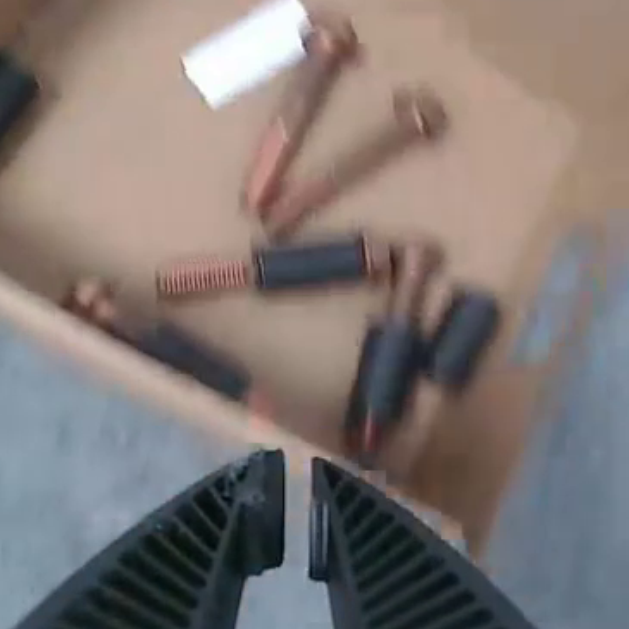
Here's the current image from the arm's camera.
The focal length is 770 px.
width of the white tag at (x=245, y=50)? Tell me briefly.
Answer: The true width of the white tag at (x=245, y=50) is 23 millimetres.
